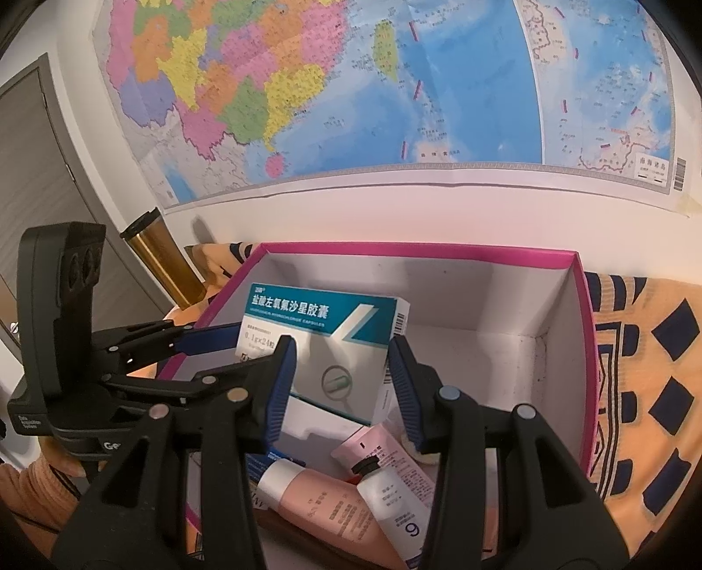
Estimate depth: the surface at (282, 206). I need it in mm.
342 millimetres
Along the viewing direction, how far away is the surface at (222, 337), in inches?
7.1 inches
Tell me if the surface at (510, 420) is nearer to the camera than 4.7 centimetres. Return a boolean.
False
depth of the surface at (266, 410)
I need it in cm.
7.2 centimetres
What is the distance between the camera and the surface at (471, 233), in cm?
22.6 centimetres
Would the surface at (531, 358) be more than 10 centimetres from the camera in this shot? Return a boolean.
True
